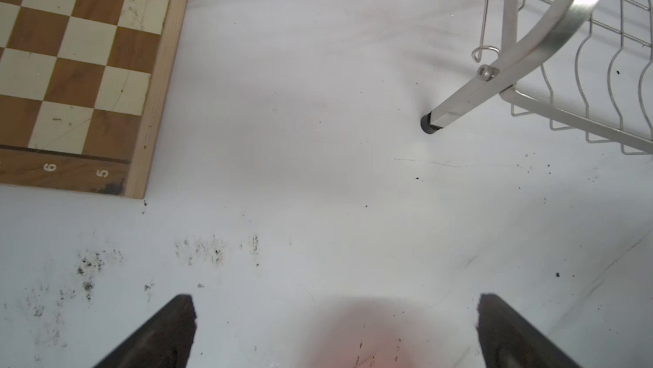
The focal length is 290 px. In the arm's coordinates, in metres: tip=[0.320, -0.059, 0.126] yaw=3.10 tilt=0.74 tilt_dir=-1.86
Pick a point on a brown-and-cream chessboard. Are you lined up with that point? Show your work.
Brown-and-cream chessboard: pixel (55, 1)
Where the gripper would land, going straight down: (301, 265)
Error right in the image ≈ -0.156 m
Error up in the image ≈ 0.148 m
Image right, in the arm's axes = (cos(yaw), sin(yaw)) = (cos(3.10), sin(3.10)) = (-0.999, 0.042)
Image up, in the arm's axes = (-sin(yaw), cos(yaw)) = (-0.042, -0.999)
Move = error right · image right + error up · image up = -0.156 · (-0.999, 0.042) + 0.148 · (-0.042, -0.999) = (0.150, -0.154) m
New position = tip + move = (0.320, -0.059) + (0.150, -0.154) = (0.470, -0.213) m
Distance to move = √(0.150² + (-0.154)²) = 0.215 m
Lined up (within 0.02 m)? 0.215 ≥ 0.02, so no
